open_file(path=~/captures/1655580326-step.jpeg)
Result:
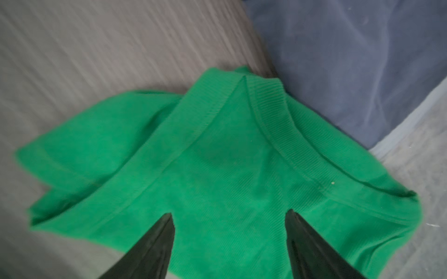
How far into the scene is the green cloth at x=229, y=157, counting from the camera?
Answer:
12.9 centimetres.
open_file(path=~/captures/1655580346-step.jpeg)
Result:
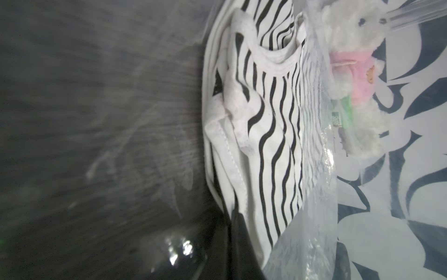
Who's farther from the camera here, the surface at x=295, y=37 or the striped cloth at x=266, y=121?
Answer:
The surface at x=295, y=37.
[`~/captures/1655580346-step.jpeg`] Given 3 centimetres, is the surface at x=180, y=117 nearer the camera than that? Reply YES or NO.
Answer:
NO.
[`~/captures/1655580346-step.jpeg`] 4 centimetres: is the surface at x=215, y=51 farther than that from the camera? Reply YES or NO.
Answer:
YES.
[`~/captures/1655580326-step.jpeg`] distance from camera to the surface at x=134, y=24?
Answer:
11.3 centimetres.
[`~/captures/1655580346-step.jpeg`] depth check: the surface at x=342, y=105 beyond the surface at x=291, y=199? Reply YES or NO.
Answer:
YES.
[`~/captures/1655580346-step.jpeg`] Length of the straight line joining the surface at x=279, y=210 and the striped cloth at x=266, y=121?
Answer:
7.3 centimetres.
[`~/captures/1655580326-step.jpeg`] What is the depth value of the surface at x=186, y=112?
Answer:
11.8 centimetres.
